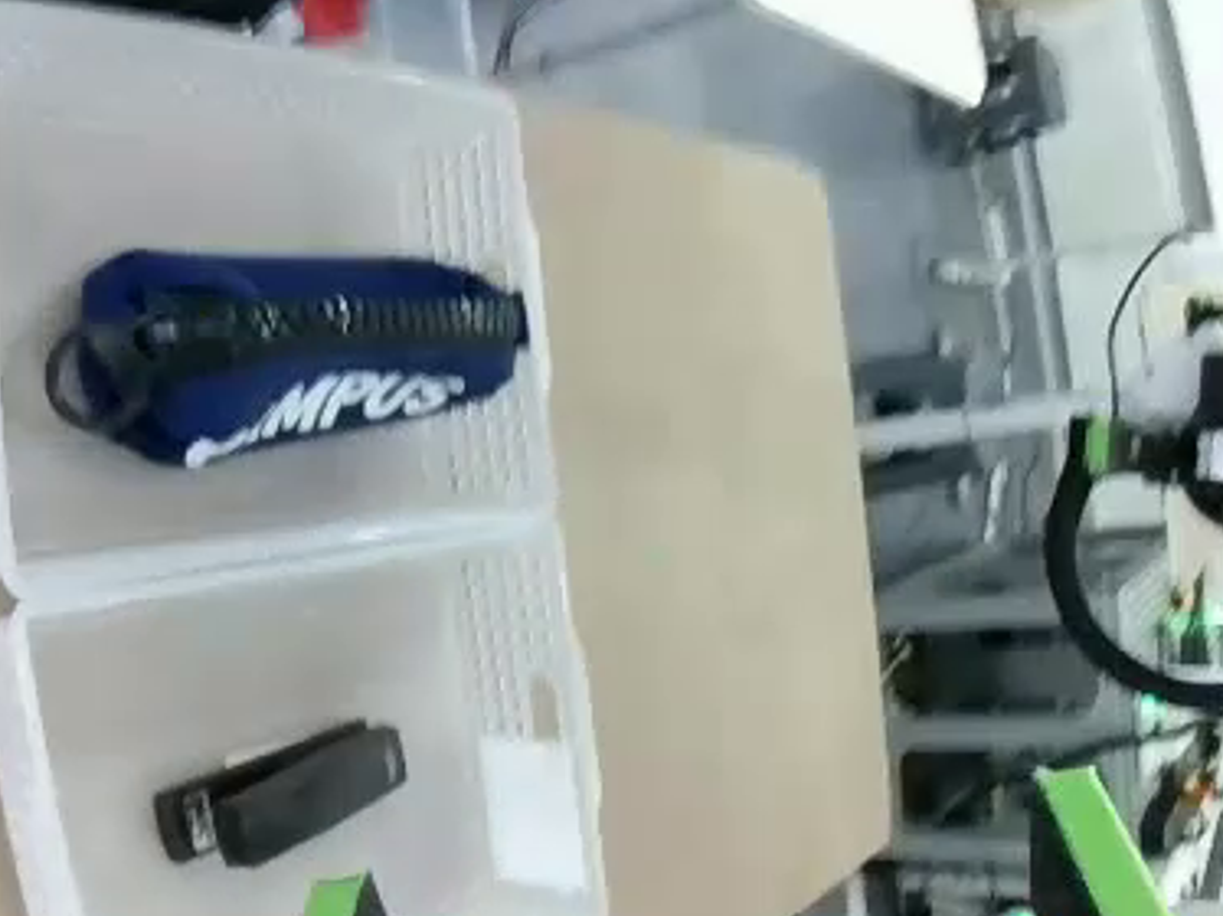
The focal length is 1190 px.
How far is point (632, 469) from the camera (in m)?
0.756
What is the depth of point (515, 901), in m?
0.605
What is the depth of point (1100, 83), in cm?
339.6
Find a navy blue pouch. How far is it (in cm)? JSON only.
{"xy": [201, 361], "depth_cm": 41.0}
